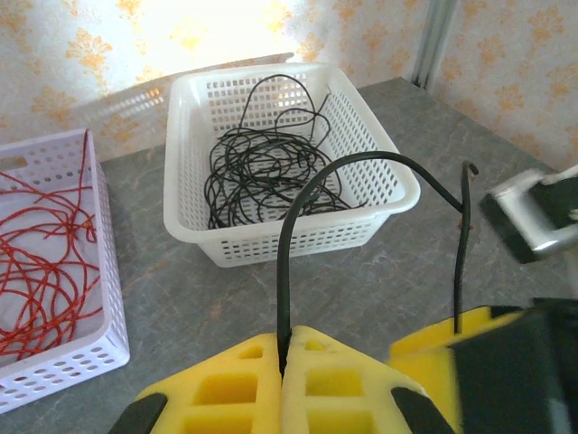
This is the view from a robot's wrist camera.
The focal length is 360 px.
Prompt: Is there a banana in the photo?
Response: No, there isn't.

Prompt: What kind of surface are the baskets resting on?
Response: A dark grey, stone-look surface.

Prompt: Can you tell if the white basket near 271,237 is closer to the camera than the spot at pixel 53,127?
Response: yes

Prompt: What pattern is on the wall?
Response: Orange-yellow flowers on a pale background.

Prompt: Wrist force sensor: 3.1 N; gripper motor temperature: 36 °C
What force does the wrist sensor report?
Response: The wrist sensor reports a force of 3.1 N.

Prompt: Say whether the spot at pixel 145,37 sits closer to the lens than the spot at pixel 355,312 does.
Response: no

